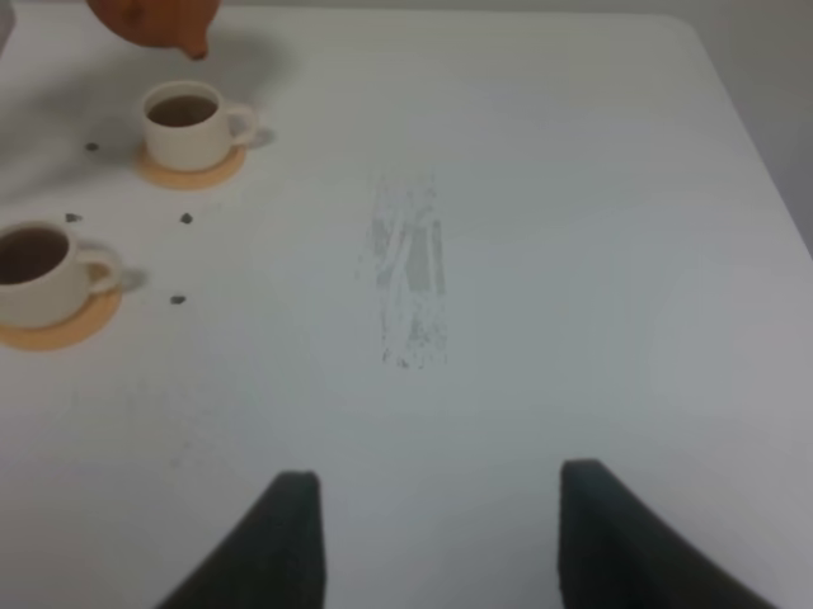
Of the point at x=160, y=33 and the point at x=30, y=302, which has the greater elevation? the point at x=160, y=33
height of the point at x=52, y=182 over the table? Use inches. 0.0 inches
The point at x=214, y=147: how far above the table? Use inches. 0.8 inches
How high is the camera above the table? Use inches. 13.8 inches
